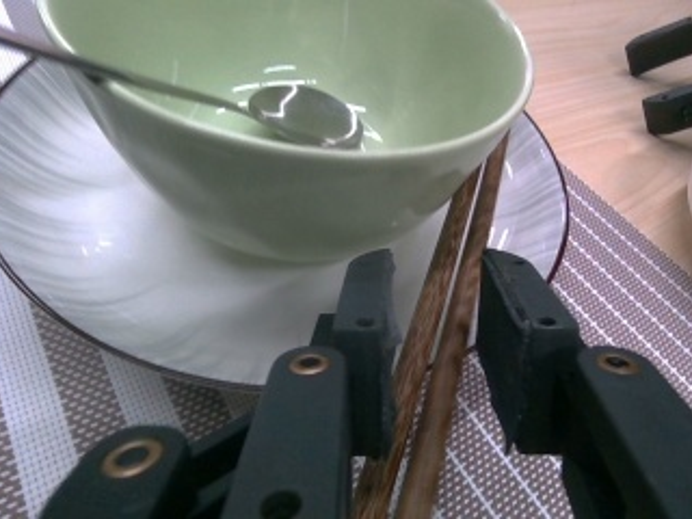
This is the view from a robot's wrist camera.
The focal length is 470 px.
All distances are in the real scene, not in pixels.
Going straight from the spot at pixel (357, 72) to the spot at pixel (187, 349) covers 12 centimeters.
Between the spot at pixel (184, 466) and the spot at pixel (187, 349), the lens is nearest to the spot at pixel (184, 466).
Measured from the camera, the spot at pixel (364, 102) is 19 centimeters away.
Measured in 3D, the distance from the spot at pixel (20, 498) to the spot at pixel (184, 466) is 8 centimeters.
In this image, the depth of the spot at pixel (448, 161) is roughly 10 centimeters.
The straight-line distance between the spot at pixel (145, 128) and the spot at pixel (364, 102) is 11 centimeters.
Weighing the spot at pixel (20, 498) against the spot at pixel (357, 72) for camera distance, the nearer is the spot at pixel (20, 498).
